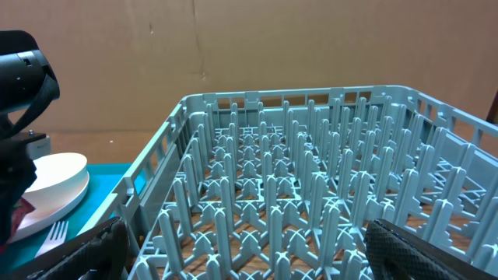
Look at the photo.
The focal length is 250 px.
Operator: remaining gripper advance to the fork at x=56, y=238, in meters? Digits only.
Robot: 0.167
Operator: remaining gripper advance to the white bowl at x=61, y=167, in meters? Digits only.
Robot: 0.281
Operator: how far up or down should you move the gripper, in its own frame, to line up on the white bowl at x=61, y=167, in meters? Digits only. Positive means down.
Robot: 0.143
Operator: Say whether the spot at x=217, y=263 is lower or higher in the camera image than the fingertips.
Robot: lower
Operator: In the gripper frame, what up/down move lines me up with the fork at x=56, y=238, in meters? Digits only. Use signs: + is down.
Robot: 0.180
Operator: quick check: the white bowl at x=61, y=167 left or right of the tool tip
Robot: left
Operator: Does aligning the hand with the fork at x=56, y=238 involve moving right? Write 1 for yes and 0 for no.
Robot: 0
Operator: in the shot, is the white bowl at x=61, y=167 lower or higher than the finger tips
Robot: higher
